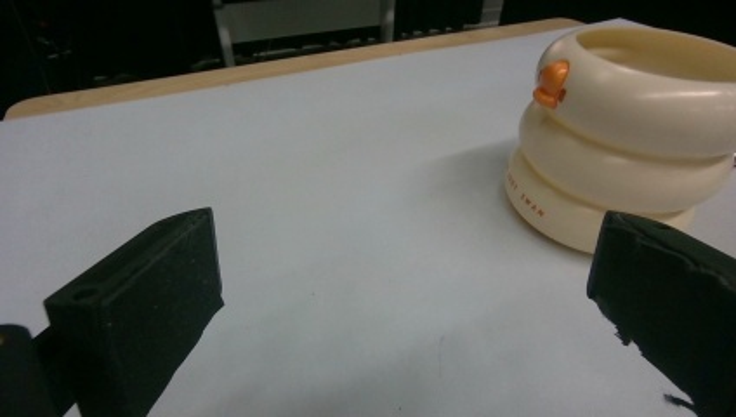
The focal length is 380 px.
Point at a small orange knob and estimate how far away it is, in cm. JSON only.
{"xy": [551, 91], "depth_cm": 18.0}
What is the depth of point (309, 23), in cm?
172.9
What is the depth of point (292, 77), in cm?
39.2
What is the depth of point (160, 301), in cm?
6.7
